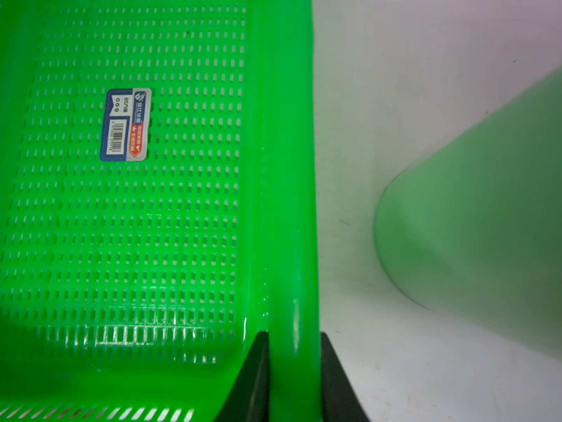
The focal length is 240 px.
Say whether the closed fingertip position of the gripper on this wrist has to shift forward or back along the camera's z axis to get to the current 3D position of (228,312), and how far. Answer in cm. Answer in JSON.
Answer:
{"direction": "forward", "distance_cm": 6.6}

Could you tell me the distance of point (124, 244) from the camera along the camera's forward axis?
0.560 feet

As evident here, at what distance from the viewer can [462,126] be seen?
7.19 inches

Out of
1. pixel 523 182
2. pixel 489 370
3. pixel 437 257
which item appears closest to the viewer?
pixel 523 182

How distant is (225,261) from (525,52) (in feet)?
0.95

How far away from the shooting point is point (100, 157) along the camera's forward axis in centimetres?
17.8

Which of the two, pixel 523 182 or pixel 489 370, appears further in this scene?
pixel 489 370

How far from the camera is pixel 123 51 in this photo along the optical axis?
189 mm

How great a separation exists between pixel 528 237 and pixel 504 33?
22.8 cm

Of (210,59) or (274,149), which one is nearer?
(274,149)

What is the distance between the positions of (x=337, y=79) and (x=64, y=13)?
22.6 cm

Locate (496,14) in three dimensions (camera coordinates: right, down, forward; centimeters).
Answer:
(18.5, -15.7, 19.7)

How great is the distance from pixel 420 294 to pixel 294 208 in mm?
115

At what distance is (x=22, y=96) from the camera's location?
185 millimetres

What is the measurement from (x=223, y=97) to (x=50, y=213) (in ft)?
0.49

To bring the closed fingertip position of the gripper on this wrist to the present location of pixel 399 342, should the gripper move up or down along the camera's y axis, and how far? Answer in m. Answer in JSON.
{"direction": "down", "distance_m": 0.034}

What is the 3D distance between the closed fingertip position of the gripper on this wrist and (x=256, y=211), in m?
0.09

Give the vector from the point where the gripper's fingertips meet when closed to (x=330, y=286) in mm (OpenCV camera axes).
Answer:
(32, -1, 71)

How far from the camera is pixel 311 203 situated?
7.8cm

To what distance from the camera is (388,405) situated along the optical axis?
155mm

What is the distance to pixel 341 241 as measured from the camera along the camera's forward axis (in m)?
0.17

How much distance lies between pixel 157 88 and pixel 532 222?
0.22 metres

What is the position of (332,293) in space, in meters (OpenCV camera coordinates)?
(0.036, 0.054, 0.165)

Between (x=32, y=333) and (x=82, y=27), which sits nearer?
(x=32, y=333)

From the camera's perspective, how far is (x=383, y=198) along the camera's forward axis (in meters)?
0.17

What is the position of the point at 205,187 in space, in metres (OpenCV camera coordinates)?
(-0.055, -0.016, 0.174)

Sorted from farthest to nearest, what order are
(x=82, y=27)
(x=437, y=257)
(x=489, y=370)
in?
(x=82, y=27) → (x=489, y=370) → (x=437, y=257)
